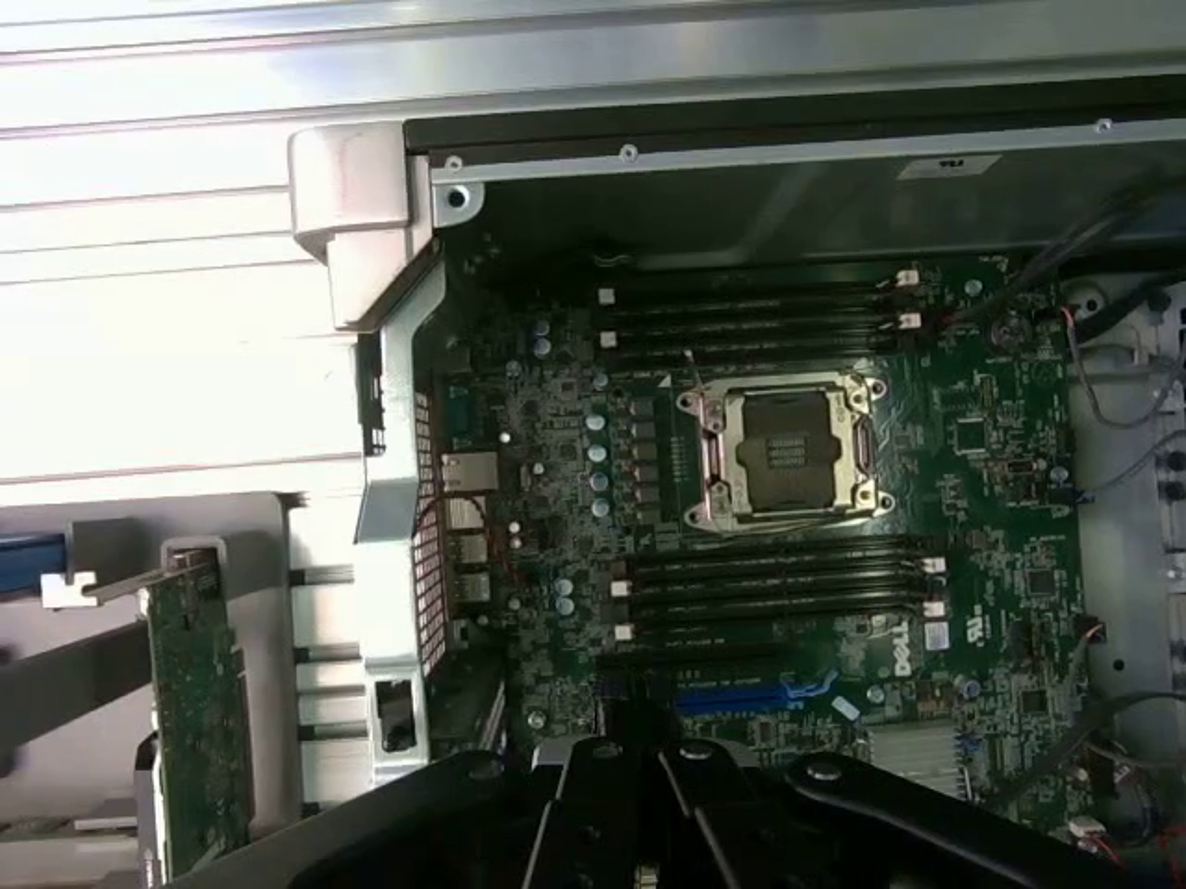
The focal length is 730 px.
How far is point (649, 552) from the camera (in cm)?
35.2
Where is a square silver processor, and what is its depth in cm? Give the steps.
Location: (788, 439)
Edge pixels: (700, 459), (874, 446)
Span in pixels = sqrt((874 - 700)**2 + (459 - 446)**2) = 174 px
Actual span ~ 8.5 cm
Depth = focal length * actual span / span in pixels = 730 * 8.5 / 174 = 35.7 cm
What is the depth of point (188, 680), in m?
0.30
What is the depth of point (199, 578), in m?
0.32
